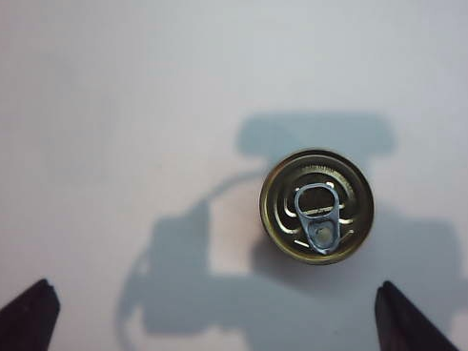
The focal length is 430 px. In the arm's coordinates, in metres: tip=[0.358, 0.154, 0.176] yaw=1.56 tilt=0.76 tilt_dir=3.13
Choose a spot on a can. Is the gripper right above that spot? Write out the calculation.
Can: pixel (315, 196)
Spot straight below the gripper: (245, 250)
Offset right in the picture ≈ 0.034 m
Offset up in the picture ≈ 0.028 m
Picture right, in the arm's axes = (cos(yaw), sin(yaw)) = (cos(1.56), sin(1.56)) = (0.011, 1.000)
Picture up, in the arm's axes = (-sin(yaw), cos(yaw)) = (-1.000, 0.011)
Move = offset right × picture right + offset up × picture up = 0.034 × (0.011, 1.000) + 0.028 × (-1.000, 0.011) = (-0.028, 0.034) m
Goal = tip + move = (0.358, 0.154) + (-0.028, 0.034) = (0.330, 0.188) m
Length of the move = √((-0.028)² + 0.034²) = 0.044 m
Lined up (within 0.02 m)? 0.044 ≥ 0.02, so no
